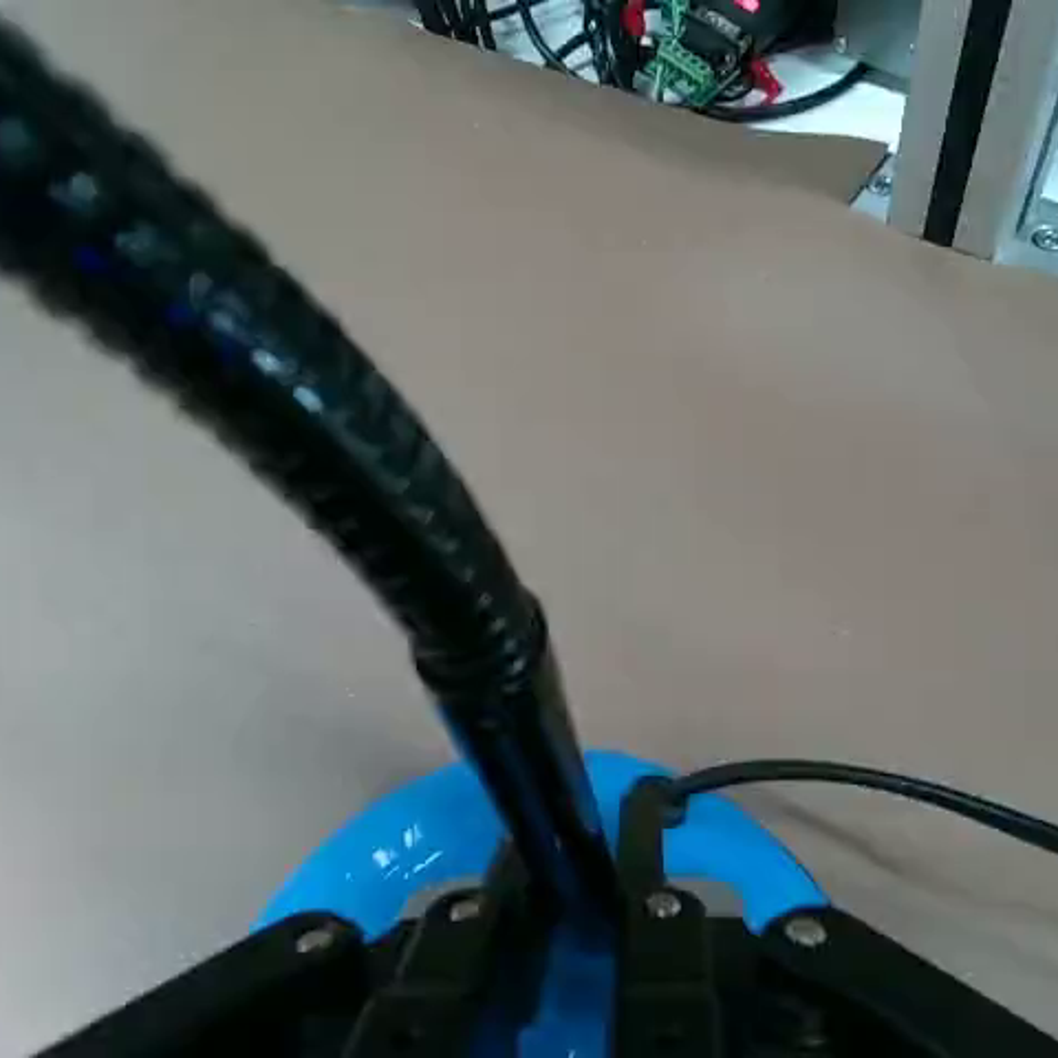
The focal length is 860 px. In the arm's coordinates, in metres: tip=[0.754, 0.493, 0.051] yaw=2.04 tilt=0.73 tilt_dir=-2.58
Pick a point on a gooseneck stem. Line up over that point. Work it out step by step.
Gooseneck stem: pixel (309, 397)
Spot straight below the gripper: (593, 831)
Offset right in the image ~ 0.000 m
Offset up in the image ~ -0.008 m, ignoring height (the point only appears above the landing spot because of the viewpoint)
Image right, in the arm's axes = (cos(yaw), sin(yaw)) = (cos(2.04), sin(2.04)) = (-0.452, 0.892)
Image up, in the arm's axes = (-sin(yaw), cos(yaw)) = (-0.892, -0.452)
Move = offset right * image right + offset up * image up = 0.000 * (-0.452, 0.892) + (-0.008) * (-0.892, -0.452) = (0.007, 0.004) m
New position = tip + move = (0.754, 0.493) + (0.007, 0.004) = (0.761, 0.497) m
Distance to move = sqrt(0.007**2 + 0.004**2) = 0.008 m
Lined up already (within 0.02 m)? 0.008 < 0.02, so yes
